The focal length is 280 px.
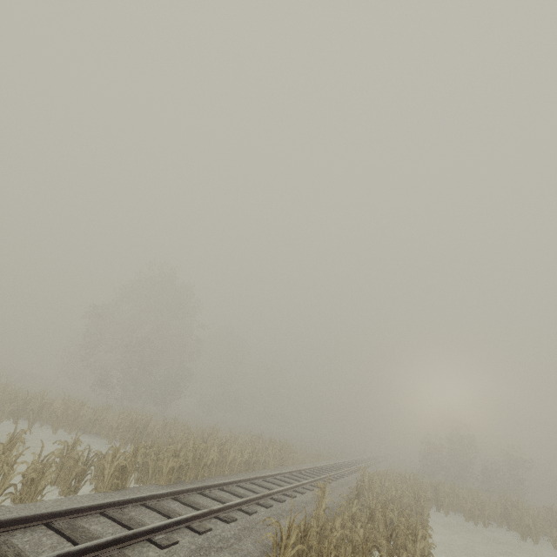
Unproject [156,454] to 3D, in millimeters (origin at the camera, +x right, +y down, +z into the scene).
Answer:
(-4905, 7070, 11172)

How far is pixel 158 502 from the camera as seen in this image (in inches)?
303

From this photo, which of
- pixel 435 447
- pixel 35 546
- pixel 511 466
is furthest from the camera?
pixel 435 447

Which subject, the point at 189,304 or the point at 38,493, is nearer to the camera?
the point at 38,493

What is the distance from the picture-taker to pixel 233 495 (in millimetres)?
9984

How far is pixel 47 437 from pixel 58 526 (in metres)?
13.9

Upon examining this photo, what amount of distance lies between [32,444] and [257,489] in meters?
11.6

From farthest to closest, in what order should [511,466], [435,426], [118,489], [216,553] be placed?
[435,426]
[511,466]
[118,489]
[216,553]

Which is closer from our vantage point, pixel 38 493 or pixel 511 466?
pixel 38 493

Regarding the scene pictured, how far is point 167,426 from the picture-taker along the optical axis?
63.8 feet

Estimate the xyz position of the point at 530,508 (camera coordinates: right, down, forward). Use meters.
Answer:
(16.69, 15.25, 18.45)

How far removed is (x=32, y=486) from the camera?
24.3ft

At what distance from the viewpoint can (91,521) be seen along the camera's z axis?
6020 millimetres

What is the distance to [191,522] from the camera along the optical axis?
6.84 m

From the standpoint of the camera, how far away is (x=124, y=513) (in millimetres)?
6621

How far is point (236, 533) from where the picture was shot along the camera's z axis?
7.15m

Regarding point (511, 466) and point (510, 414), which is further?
point (510, 414)

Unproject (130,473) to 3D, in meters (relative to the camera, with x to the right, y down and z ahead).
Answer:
(-5.12, 6.71, 9.61)

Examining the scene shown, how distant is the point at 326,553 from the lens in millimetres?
6605
